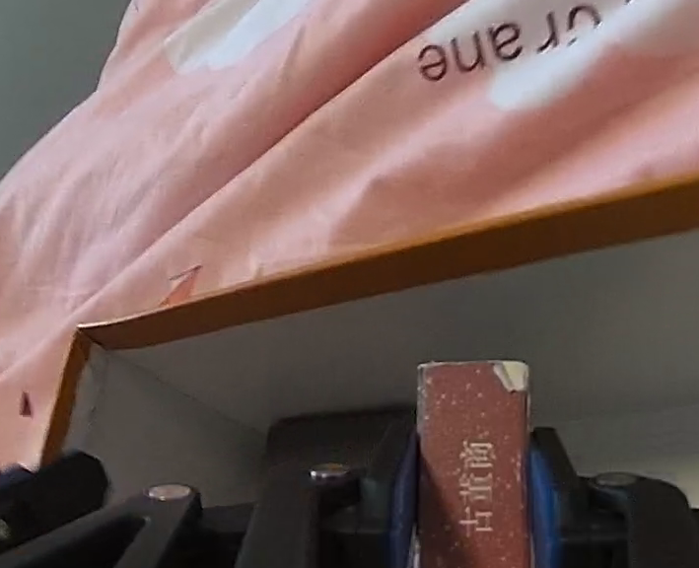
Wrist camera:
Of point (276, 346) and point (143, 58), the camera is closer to point (276, 346).
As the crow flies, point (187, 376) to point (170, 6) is 48.1 centimeters.
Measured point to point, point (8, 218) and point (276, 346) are 34.3 centimeters apart.
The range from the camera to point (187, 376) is 24.3 centimeters.
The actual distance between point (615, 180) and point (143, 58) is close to 35.8 centimeters.
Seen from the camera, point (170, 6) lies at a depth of 62.1 centimeters.
